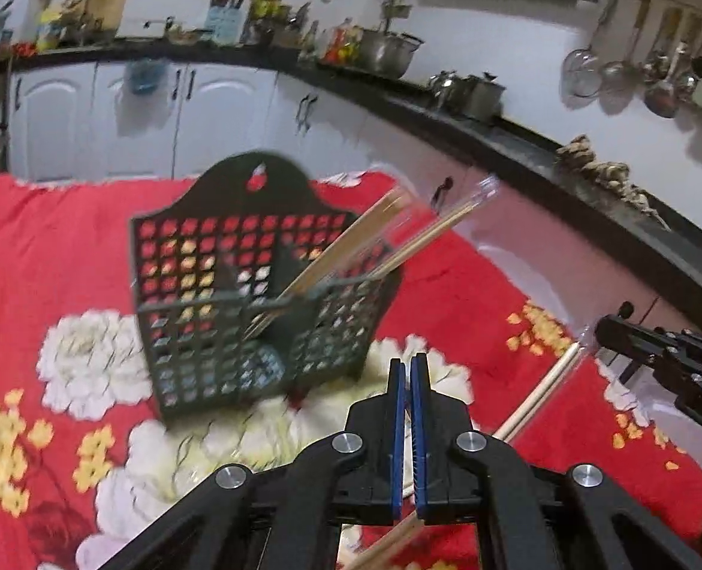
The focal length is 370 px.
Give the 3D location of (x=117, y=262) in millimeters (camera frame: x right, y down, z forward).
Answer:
(-247, -22, 331)

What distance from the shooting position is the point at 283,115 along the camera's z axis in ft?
4.534

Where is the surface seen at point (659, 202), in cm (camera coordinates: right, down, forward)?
(79.6, -22.2, 70.0)

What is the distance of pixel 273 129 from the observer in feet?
4.884

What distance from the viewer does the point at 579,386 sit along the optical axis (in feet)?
1.149

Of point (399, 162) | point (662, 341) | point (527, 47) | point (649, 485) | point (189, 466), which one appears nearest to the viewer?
point (662, 341)

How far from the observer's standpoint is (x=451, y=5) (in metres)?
1.246

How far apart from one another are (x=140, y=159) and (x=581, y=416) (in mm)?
1736

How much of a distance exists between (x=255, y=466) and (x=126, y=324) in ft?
0.543

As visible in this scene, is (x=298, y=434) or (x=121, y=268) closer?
(x=298, y=434)

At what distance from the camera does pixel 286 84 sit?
1359 mm

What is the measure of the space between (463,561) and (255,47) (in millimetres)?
2119

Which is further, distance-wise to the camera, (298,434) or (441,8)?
(441,8)

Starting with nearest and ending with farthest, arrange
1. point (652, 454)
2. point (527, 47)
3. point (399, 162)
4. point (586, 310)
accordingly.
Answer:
point (652, 454) < point (586, 310) < point (399, 162) < point (527, 47)

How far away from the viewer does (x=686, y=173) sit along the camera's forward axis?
2.042 ft

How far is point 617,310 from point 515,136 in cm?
87.0

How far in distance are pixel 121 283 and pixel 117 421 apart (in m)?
0.151

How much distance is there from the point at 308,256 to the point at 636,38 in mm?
1132

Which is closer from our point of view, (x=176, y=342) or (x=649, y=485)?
(x=176, y=342)

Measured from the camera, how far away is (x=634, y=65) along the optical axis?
0.671 metres

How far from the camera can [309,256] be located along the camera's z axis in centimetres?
30.0

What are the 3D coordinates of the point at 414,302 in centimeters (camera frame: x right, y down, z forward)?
(7.0, 1.9, 40.7)

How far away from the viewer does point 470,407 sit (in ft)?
0.985
